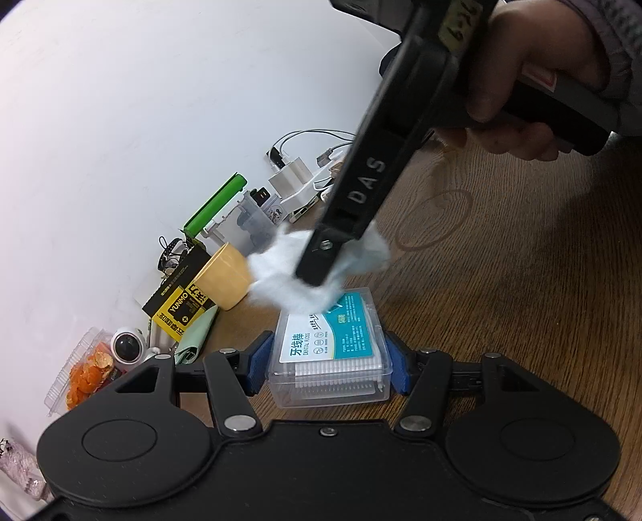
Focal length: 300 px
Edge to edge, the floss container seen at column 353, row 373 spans 5cm.
